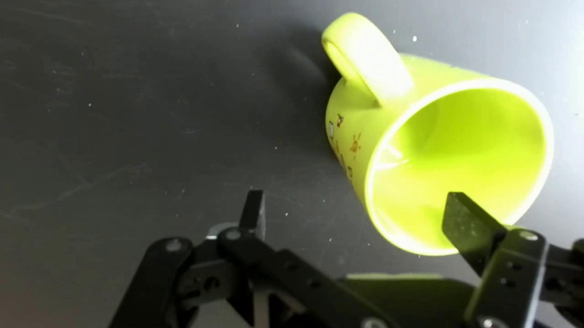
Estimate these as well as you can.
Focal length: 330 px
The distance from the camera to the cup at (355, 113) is 7 in.
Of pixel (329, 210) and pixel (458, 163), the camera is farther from pixel (329, 210).
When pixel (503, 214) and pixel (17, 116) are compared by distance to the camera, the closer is pixel (503, 214).
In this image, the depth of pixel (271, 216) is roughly 10 in.
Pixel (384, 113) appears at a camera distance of 6 in.
